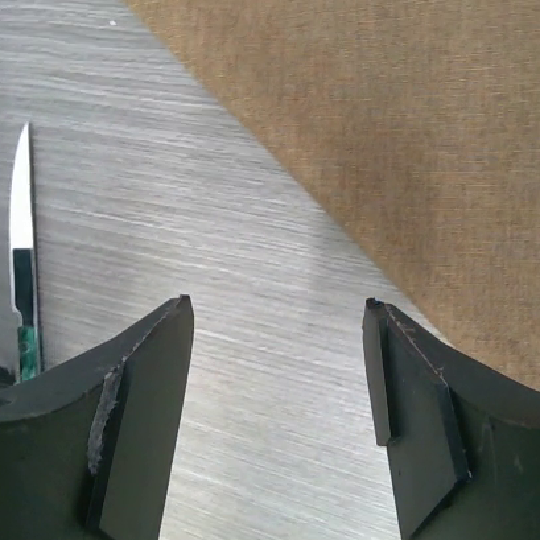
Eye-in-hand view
Operator: The gripper tips — how far from the knife seen at column 20, row 234? [centimetres] Number only.
Robot: 22.8
Operator: Depth of the teal speckled handle seen at column 29, row 353 from the viewer? [centimetres] Number only.
Robot: 31.3
Operator: My fingers vs the teal speckled handle seen at column 29, row 353: how far apart, left to right? [centimetres] Number only. Use signs: + is right.
Robot: -15.5
